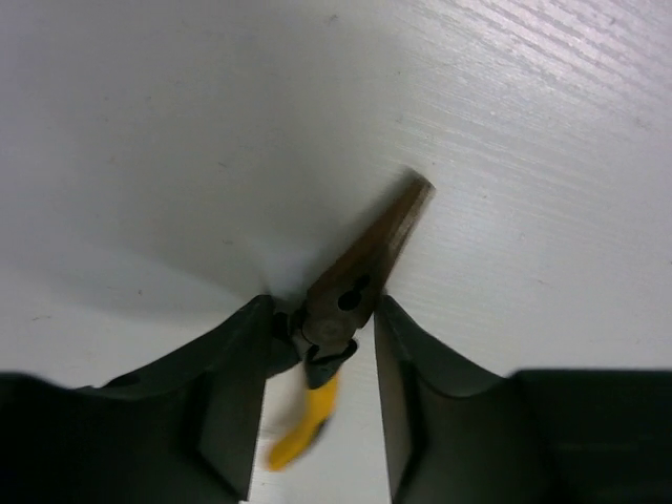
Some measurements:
Depth of point <265, 341> from the viewer, in cm? Digits only.
Answer: 11.1
In the actual world, point <218, 399> is how far from point <312, 347>, in cm? Digits only.
Answer: 8.8
Which of point <312, 347> and point <612, 184> is at the front, depth-wise?
Answer: point <612, 184>
